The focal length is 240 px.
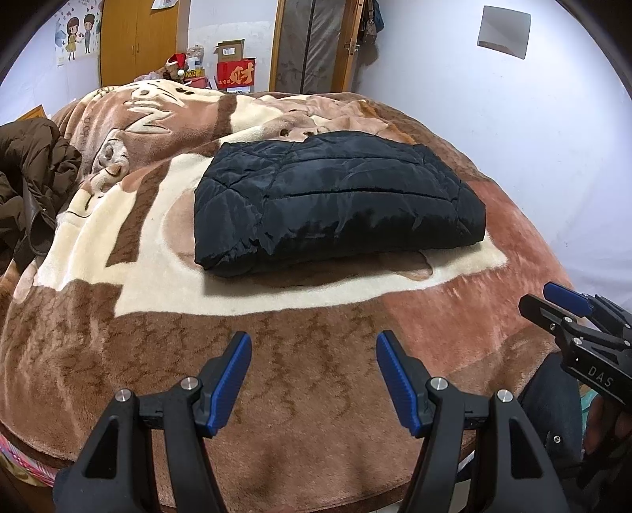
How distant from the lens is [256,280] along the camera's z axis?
0.327m

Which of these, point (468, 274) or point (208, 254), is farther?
point (468, 274)

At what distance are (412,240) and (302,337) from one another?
20.8cm

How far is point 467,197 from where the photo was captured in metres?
0.371

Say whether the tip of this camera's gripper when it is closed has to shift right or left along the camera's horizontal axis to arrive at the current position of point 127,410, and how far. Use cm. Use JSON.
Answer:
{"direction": "left", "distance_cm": 6.2}

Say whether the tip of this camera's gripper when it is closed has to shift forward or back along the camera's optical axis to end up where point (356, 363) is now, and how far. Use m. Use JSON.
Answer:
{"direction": "forward", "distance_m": 0.125}

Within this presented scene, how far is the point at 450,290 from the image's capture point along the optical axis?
0.349 m

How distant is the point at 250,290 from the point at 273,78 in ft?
9.273

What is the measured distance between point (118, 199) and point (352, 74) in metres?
2.985

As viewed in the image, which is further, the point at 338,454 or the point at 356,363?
the point at 356,363

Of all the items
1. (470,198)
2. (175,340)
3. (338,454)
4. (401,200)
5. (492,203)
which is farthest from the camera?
(492,203)

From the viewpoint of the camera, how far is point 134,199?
0.404 metres

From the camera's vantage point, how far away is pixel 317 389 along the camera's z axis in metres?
0.233

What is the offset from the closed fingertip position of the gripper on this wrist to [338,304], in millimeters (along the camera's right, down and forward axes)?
(34, 9, 181)

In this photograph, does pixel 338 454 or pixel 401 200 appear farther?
pixel 401 200

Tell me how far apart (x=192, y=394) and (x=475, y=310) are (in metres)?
0.384

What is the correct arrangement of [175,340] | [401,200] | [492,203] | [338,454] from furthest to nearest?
[492,203] → [401,200] → [175,340] → [338,454]

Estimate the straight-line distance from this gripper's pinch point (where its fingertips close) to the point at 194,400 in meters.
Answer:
0.076

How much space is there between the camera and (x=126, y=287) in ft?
0.928

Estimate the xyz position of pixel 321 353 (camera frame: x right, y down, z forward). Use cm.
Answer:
(1.0, 9.3, 26.1)

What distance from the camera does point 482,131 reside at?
1.009m

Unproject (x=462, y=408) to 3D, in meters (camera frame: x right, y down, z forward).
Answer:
(0.050, 0.046, 0.060)

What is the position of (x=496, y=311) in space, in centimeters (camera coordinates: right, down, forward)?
(30.1, 6.7, 30.9)

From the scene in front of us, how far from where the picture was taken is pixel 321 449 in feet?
0.622

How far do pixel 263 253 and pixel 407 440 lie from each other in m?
0.267

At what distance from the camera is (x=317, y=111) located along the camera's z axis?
0.713 metres

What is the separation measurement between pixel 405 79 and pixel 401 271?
6.792 feet
